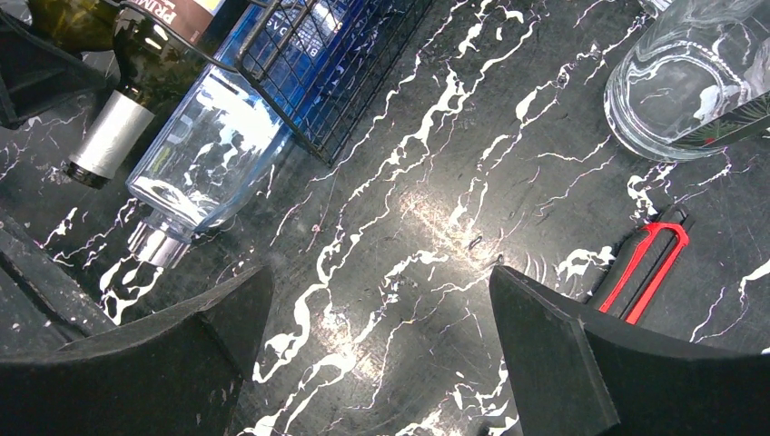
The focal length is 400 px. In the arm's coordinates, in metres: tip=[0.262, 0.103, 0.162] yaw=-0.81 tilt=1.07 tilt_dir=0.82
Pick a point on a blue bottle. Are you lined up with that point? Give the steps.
Blue bottle: pixel (204, 165)
Spot straight below the gripper: (403, 284)
Offset right in the picture ≈ -0.118 m
Offset up in the picture ≈ 0.072 m
Picture right, in the arm's axes = (cos(yaw), sin(yaw)) = (cos(-0.81), sin(-0.81)) = (0.689, -0.724)
Picture up, in the arm's axes = (-sin(yaw), cos(yaw)) = (0.724, 0.689)
Move = offset right × picture right + offset up × picture up = -0.118 × (0.689, -0.724) + 0.072 × (0.724, 0.689) = (-0.029, 0.135) m
Goal = tip + move = (0.262, 0.103) + (-0.029, 0.135) = (0.233, 0.238) m
Distance to move = √((-0.029)² + 0.135²) = 0.138 m
Lined up (within 0.02 m)? 0.138 ≥ 0.02, so no
